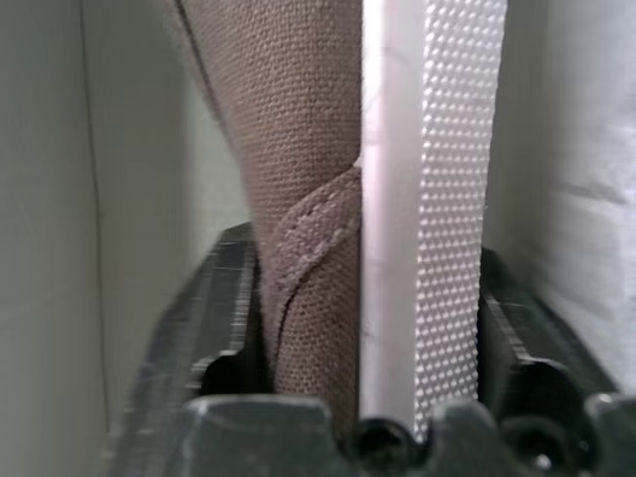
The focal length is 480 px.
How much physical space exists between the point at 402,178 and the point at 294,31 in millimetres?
24

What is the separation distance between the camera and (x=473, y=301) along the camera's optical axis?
0.219ft

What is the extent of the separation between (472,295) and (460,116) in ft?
0.080

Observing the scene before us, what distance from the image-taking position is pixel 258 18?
64 mm

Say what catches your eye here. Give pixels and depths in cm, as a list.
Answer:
- shoe [293, 113]: 6.3 cm

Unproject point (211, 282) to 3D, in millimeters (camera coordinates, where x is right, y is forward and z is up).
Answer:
(-16, 70, -6)

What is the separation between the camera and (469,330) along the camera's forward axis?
67 millimetres

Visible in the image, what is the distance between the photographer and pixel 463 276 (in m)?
0.065

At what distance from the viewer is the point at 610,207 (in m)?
0.068

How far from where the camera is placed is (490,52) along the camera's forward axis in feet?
0.208

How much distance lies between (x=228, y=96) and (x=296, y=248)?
0.027 meters

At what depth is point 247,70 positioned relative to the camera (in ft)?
0.218

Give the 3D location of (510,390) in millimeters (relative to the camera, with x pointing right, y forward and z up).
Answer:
(25, 64, -20)

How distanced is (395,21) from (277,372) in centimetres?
4.8

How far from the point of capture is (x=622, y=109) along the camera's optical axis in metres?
0.066
